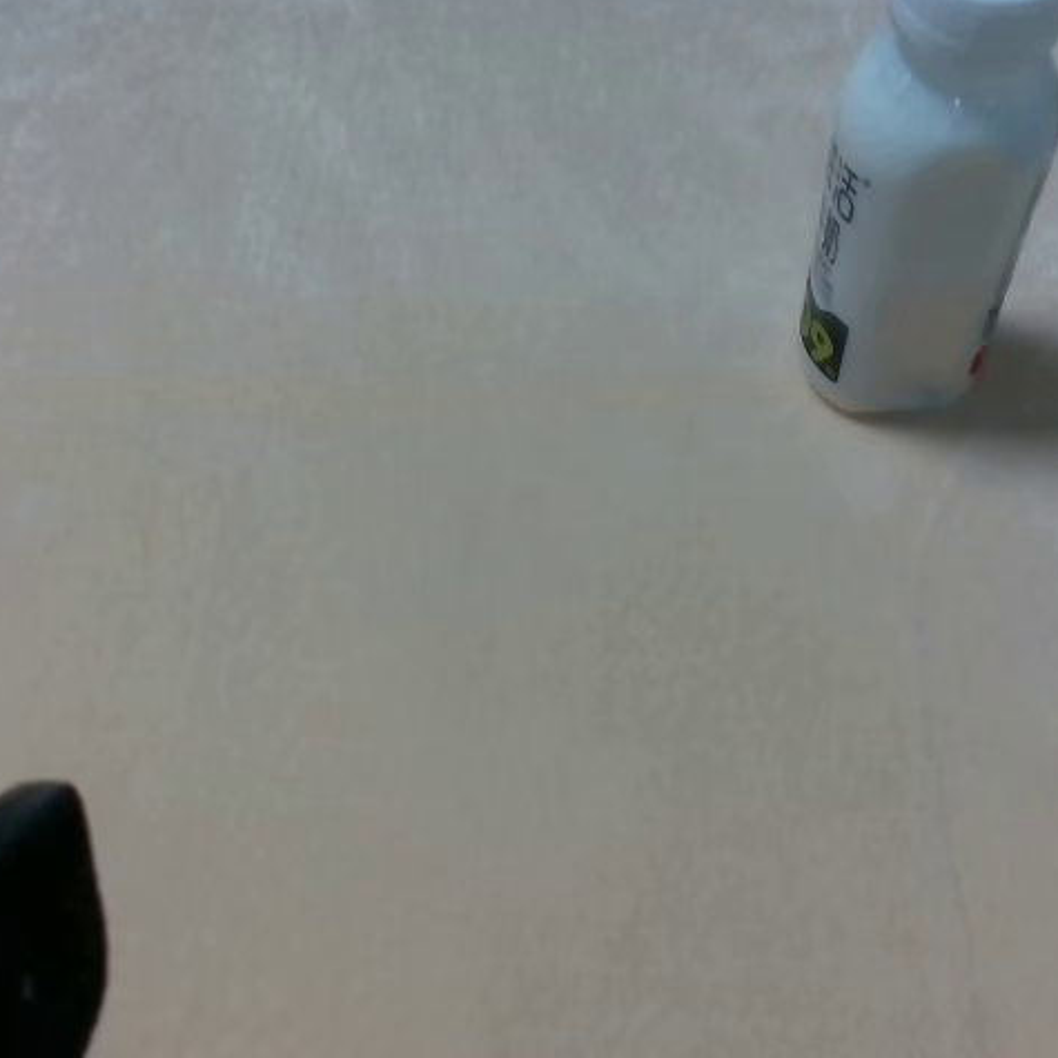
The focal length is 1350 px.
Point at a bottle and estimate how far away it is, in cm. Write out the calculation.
Pixel: (925, 212)
Opposite edges: (825, 177), (1031, 214)
Apparent size = sqrt((1031 - 825)**2 + (214 - 177)**2) = 209 px
Physical size ~ 5.4 cm
Distance from the camera = focal length * physical size / apparent size = 1350 * 5.4 / 209 = 34.9 cm
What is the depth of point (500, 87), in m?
0.50
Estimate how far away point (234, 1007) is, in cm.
11.5
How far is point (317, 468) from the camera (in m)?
0.40
